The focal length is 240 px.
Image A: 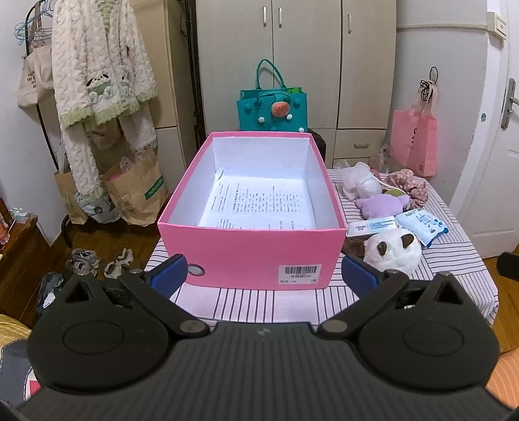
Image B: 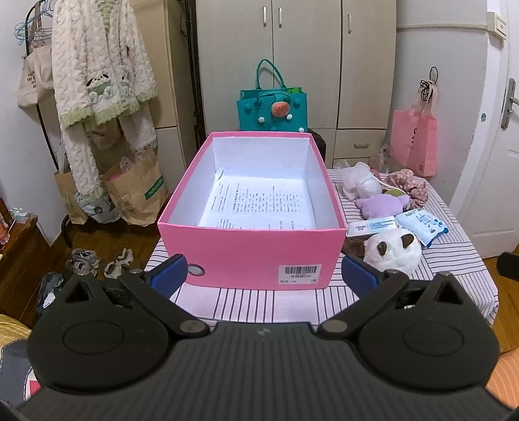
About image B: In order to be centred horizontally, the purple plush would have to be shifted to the left.
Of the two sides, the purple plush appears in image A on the right.
